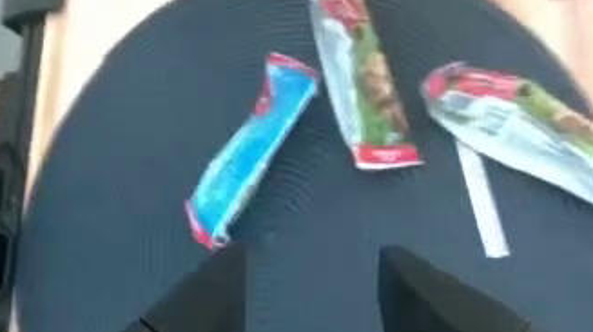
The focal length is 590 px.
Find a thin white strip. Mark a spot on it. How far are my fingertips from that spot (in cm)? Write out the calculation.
Where the fingertips would meet: at (316, 267), depth ≈ 10.9 cm
Thin white strip: at (483, 207), depth ≈ 32.0 cm
Forward = object depth − fingertip depth = 32.0 − 10.9 = 21.1 cm
Right of the fingertips ≈ 11.1 cm
Down from the fingertips ≈ 0.4 cm
Straight-line distance = √(forward² + right² + down²) = √(21.1² + 11.1² + 0.4²) = 23.8 cm
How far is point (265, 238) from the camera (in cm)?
35.8
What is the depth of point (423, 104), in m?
0.348
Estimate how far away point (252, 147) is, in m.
0.350
